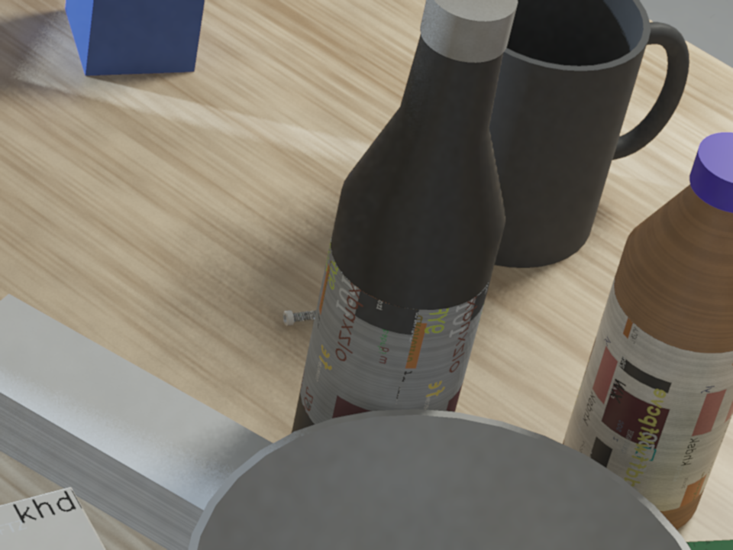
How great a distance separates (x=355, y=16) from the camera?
117.7 cm

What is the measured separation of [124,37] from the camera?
1.10 m

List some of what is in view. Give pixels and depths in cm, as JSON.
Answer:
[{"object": "bottle", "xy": [414, 232], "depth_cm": 83.2}]

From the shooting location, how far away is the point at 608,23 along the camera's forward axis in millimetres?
1049

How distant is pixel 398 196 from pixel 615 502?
0.14m

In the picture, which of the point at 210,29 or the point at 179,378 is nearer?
the point at 179,378

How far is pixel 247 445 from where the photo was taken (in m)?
0.91

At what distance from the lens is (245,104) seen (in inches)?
43.73

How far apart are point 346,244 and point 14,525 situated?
24.3 cm

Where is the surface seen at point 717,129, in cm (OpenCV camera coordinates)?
(16.9, -7.0, 115.7)

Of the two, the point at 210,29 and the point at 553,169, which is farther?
the point at 210,29

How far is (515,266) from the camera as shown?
105.5 cm

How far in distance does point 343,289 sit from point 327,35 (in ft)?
1.06

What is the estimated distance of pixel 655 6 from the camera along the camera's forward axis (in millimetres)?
2394

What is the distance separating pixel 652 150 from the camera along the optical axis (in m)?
1.14

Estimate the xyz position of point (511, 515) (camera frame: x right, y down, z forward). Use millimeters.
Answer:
(54, 90, 895)

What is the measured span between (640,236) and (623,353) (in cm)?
4.5

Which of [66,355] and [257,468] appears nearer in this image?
[257,468]
